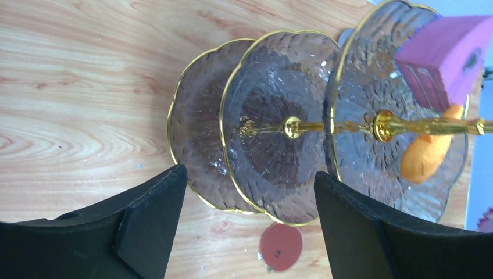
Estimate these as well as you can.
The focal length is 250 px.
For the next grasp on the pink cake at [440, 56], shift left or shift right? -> right
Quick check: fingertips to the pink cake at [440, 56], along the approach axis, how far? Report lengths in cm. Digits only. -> 4.1
